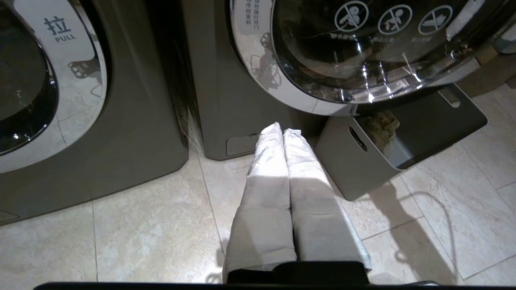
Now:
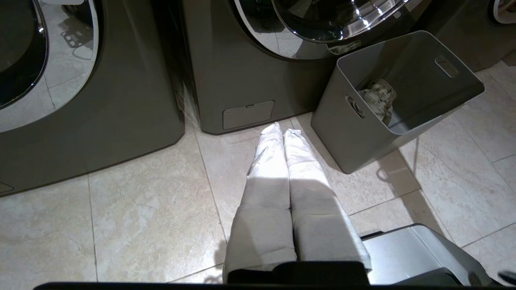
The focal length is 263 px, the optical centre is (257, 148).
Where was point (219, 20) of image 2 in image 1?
[224, 63]
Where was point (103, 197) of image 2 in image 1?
[107, 224]
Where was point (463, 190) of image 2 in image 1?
[467, 217]
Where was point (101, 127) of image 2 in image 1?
[107, 159]
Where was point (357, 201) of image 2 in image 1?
[360, 229]
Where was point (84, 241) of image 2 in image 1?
[87, 269]
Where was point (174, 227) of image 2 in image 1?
[176, 256]
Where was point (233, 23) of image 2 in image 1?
[238, 65]
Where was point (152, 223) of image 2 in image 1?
[155, 252]
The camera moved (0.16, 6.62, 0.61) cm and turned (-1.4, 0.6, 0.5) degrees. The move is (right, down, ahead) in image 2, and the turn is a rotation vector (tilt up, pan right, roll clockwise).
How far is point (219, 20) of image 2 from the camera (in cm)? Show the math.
In image 1: (224, 63)
Lens distortion: small
With the camera's turn undone = (224, 63) rotated by (1.4, -0.6, -0.5) degrees = (220, 56)
Parallax in y = 56 - 20 = 36 px
Pixels from centre = 56 - 148 = -92 px
Depth = (focal length * move down - pixels from centre * move ahead) / parallax = (263 * 6.62 - (-92) * 0.61) / 36 = (1741.06 - (-56.12)) / 36 = 1797.18 / 36 = 49.9 cm
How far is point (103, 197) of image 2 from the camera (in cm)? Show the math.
In image 1: (107, 224)
Lens distortion: small
With the camera's turn undone = (107, 224) rotated by (1.4, -0.6, -0.5) degrees = (105, 219)
Parallax in y = 219 - 197 = 22 px
Pixels from centre = 219 - 148 = 71 px
Depth = (focal length * move down - pixels from centre * move ahead) / parallax = (263 * 6.62 - 71 * 0.61) / 22 = (1741.06 - 43.31) / 22 = 1697.75 / 22 = 77.2 cm
